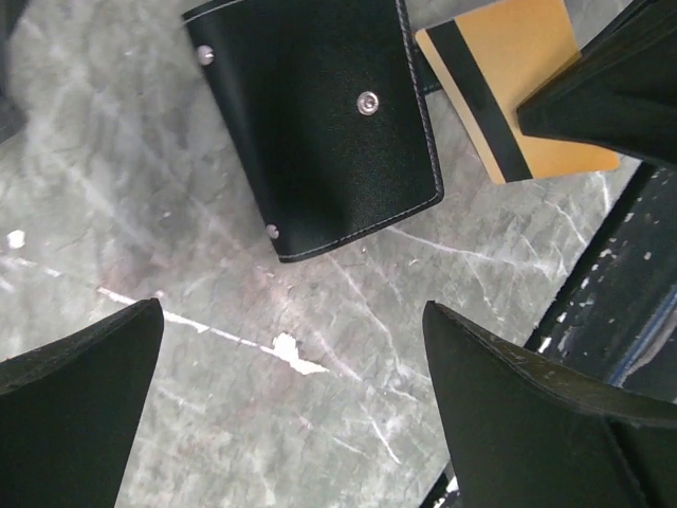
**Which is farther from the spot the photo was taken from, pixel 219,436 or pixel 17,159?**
pixel 219,436

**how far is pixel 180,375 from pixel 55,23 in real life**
0.155 metres

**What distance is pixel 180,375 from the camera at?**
0.214 metres

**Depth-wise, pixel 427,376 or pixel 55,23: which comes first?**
pixel 55,23

